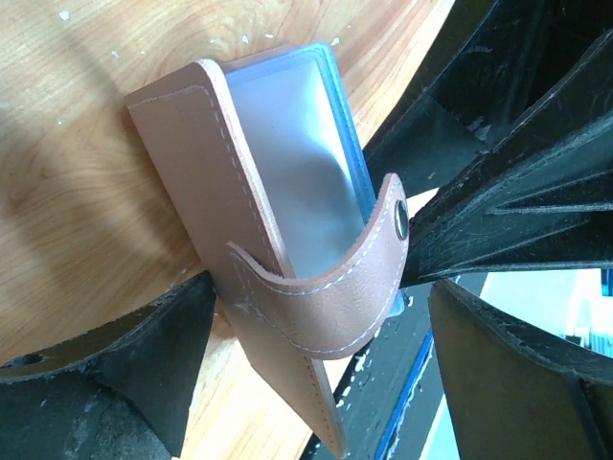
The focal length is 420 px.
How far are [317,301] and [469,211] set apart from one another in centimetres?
4.8

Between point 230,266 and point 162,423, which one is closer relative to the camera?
point 162,423

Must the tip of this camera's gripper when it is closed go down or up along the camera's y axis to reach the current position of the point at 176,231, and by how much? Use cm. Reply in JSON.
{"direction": "up", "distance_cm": 1.8}

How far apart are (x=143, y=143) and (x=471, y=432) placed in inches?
5.22

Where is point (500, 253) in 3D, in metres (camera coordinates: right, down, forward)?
(0.059, 0.007, 0.123)

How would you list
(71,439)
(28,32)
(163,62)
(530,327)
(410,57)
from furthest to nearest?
(410,57) > (163,62) > (28,32) > (530,327) > (71,439)

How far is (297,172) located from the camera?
0.405ft

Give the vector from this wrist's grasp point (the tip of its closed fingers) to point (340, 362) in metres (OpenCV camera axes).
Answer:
(0.014, 0.055, 0.080)

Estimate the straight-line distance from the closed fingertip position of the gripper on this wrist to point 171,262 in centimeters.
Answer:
5.5

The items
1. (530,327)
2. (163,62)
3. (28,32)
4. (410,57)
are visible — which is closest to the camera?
(530,327)

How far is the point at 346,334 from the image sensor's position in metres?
0.091

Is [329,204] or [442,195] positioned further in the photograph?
[329,204]

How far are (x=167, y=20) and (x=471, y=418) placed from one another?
0.157 metres

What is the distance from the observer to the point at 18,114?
11.7 cm

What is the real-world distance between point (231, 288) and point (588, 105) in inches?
4.36

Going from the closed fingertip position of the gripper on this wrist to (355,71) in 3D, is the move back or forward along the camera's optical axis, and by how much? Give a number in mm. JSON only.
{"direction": "forward", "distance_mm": 78}

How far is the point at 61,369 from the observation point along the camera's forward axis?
0.067 meters

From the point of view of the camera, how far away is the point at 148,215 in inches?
5.73

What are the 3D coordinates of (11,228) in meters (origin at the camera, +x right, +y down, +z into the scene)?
(-0.081, 0.000, 0.117)

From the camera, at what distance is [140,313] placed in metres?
0.104

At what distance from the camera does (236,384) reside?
17.6 cm

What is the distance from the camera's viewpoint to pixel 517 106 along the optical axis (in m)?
0.140

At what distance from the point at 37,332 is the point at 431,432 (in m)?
0.285

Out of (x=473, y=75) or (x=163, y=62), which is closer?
(x=473, y=75)

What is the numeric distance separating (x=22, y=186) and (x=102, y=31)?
0.054 m

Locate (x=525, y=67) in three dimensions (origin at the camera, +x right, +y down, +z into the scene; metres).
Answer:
(0.071, -0.052, 0.130)

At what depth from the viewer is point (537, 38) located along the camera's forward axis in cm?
12.5
